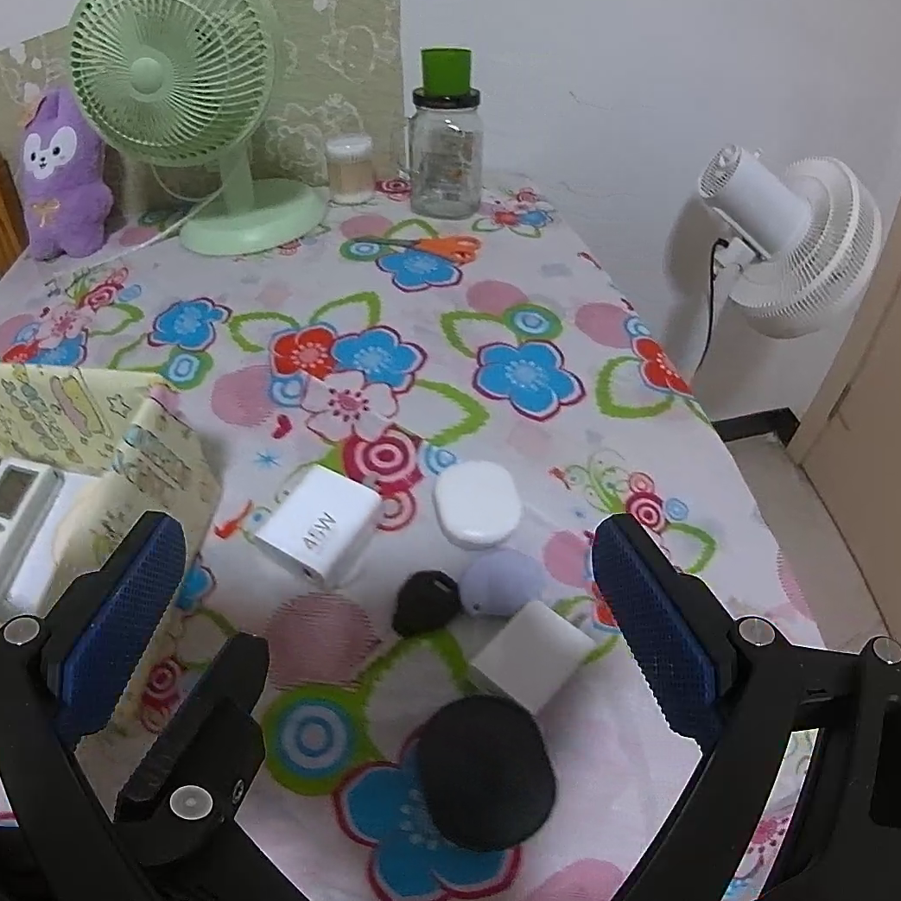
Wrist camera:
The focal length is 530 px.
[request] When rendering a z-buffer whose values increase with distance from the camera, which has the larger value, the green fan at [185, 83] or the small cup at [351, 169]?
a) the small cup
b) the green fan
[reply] a
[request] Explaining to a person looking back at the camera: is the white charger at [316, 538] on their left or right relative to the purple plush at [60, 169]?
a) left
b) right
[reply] a
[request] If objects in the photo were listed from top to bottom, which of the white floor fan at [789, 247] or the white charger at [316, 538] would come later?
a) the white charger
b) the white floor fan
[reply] a
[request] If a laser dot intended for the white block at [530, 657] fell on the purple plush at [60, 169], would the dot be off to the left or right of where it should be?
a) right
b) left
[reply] b
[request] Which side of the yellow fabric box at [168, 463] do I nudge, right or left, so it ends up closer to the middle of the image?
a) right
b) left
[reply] b
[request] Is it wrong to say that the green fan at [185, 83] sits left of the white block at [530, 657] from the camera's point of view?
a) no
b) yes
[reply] a
